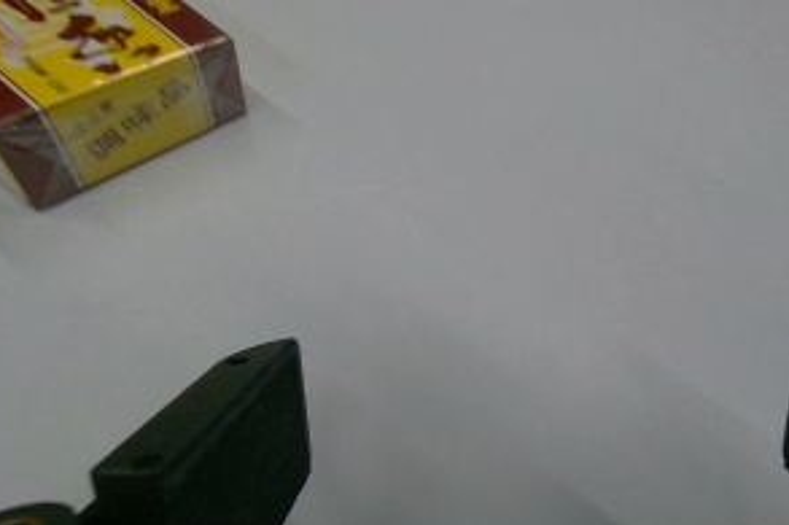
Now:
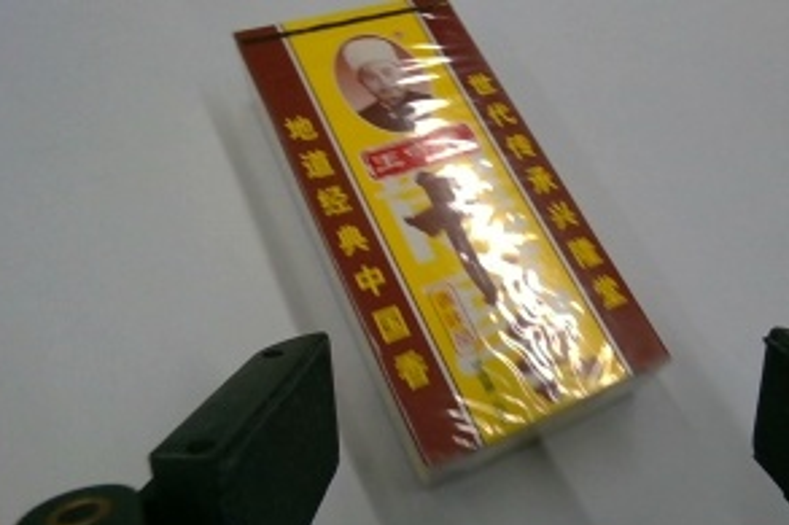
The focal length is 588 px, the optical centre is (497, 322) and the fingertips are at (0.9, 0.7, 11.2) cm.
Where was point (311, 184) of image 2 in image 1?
out of view
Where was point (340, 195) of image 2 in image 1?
out of view
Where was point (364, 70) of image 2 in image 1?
out of view
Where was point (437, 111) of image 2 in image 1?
out of view
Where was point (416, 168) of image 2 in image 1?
out of view
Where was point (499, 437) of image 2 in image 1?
[60, 106]
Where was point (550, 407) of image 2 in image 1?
[110, 79]
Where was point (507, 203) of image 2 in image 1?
out of view
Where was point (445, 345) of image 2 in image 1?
out of view
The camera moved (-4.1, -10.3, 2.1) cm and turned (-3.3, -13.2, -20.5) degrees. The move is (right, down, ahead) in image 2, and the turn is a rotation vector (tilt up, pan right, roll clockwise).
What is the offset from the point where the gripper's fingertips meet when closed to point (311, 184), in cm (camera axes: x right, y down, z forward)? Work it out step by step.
Match in image 1: out of view, so can't triangulate
Depth ≈ 13.3 cm
Right of the camera = (x - centre x) × depth / focal length = (311 - 497) × 13.3 / 588 = -4.2 cm
Down from the camera = (y - centre y) × depth / focal length = (184 - 322) × 13.3 / 588 = -3.1 cm
From the fingertips = (right, down, depth) - fingertips = (-4.2, -3.1, 13.3) - (0.9, 0.7, 11.2) = (-5.1, -3.8, 2.1) cm
Between the fingers? no
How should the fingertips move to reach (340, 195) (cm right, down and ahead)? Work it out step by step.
Match in image 1: out of view, so can't triangulate
Depth ≈ 13.3 cm
Right of the camera = (x - centre x) × depth / focal length = (340 - 497) × 13.3 / 588 = -3.6 cm
Down from the camera = (y - centre y) × depth / focal length = (195 - 322) × 13.3 / 588 = -2.9 cm
From the fingertips = (right, down, depth) - fingertips = (-3.6, -2.9, 13.3) - (0.9, 0.7, 11.2) = (-4.5, -3.6, 2.1) cm
Between the fingers? no
